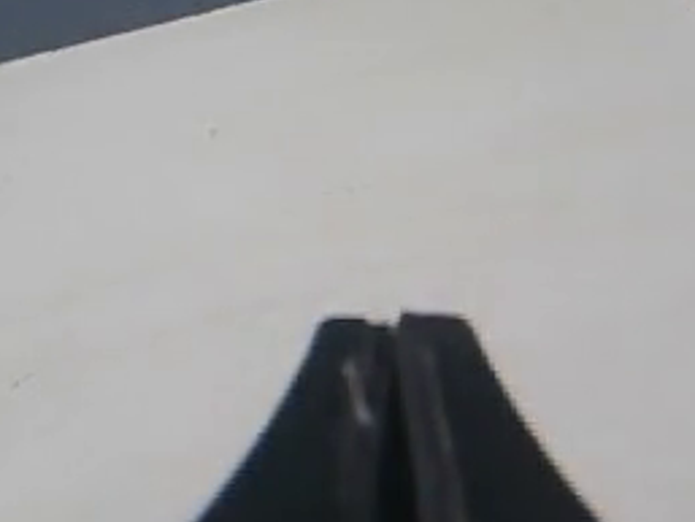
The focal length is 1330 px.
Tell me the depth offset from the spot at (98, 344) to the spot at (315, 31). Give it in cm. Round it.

13

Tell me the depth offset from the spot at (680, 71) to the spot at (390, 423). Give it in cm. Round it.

-53

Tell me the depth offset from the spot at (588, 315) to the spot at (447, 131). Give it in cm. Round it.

8

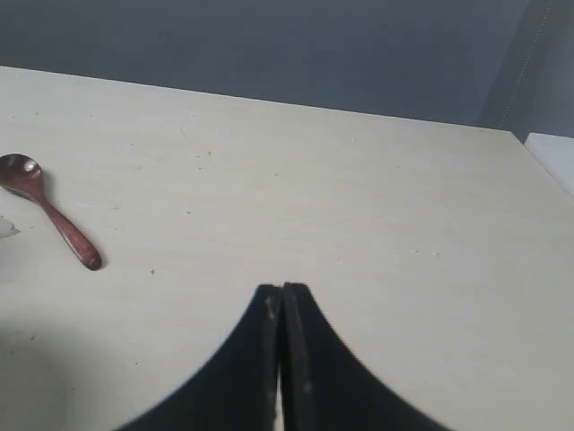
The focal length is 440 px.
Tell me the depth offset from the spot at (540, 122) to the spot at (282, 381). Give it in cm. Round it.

-92

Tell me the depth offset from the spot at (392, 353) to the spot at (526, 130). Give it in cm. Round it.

71

